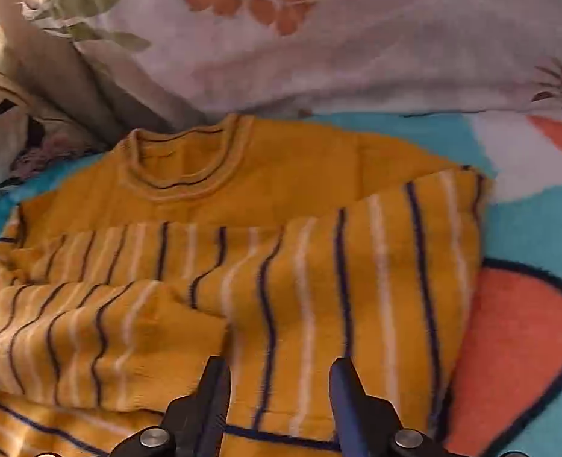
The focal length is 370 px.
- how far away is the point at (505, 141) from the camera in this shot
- 22.8 cm
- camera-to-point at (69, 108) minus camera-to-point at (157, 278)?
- 8.6 cm
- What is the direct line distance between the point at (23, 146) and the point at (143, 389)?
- 31.1 cm
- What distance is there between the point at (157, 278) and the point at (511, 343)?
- 22.6 cm
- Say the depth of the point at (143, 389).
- 19.6 cm
